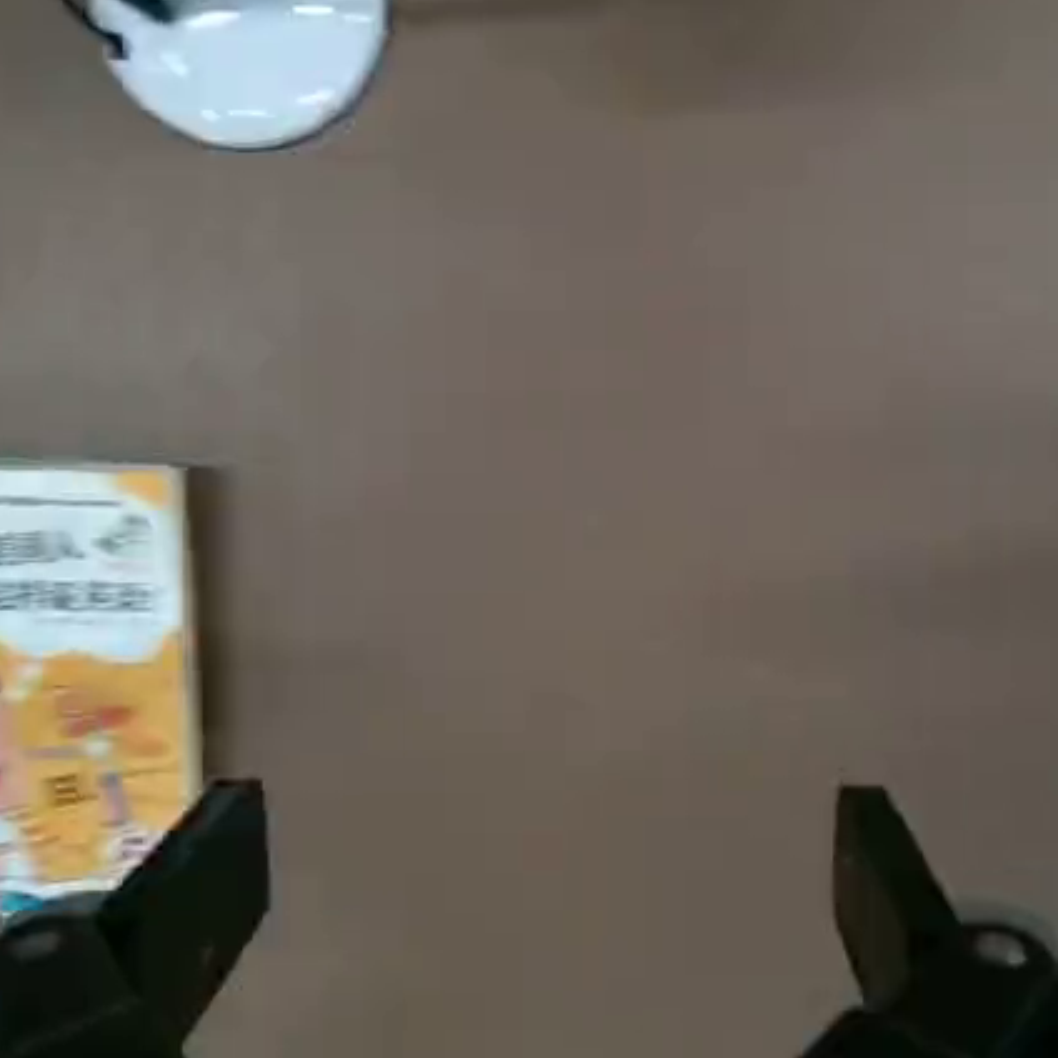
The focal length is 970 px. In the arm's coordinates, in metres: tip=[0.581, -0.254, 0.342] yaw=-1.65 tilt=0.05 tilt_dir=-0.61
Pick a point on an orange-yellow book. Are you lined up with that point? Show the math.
Orange-yellow book: pixel (11, 596)
Spot straight below the gripper: (586, 525)
Gap right in the image ≈ -0.287 m
Gap up in the image ≈ -0.033 m
Image right, in the arm's axes = (cos(yaw), sin(yaw)) = (cos(-1.65), sin(-1.65)) = (-0.079, -0.997)
Image up, in the arm's axes = (-sin(yaw), cos(yaw)) = (0.997, -0.079)
Move = gap right × image right + gap up × image up = -0.287 × (-0.079, -0.997) + (-0.033) × (0.997, -0.079) = (-0.010, 0.289) m
New position = tip + move = (0.581, -0.254) + (-0.010, 0.289) = (0.571, 0.035) m
Distance to move = √((-0.010)² + 0.289²) = 0.289 m
Lined up (within 0.02 m)? 0.289 ≥ 0.02, so no
